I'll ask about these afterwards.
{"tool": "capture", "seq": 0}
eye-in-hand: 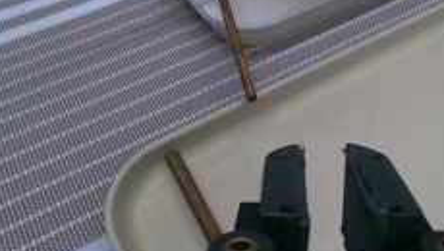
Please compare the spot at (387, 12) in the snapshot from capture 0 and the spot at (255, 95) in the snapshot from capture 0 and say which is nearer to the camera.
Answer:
the spot at (255, 95) in the snapshot from capture 0
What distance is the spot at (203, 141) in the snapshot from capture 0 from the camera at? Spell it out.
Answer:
twenty centimetres
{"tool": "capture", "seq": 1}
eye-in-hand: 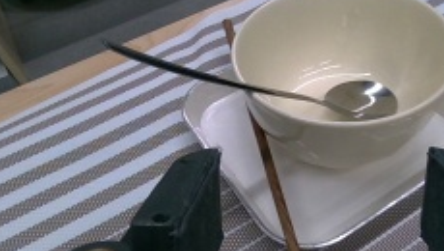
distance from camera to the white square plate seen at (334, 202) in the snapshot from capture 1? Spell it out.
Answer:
twenty-three centimetres
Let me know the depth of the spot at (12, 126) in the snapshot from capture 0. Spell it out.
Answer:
twenty-three centimetres
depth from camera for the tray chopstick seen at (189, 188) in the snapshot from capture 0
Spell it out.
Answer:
eighteen centimetres
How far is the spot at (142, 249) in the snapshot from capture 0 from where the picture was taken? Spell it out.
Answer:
seventeen centimetres
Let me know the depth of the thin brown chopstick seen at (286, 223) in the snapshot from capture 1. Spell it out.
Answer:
twenty centimetres
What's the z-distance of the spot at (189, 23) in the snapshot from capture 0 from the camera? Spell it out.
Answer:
twenty-six centimetres
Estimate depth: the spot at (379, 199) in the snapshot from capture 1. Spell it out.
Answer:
twenty-two centimetres
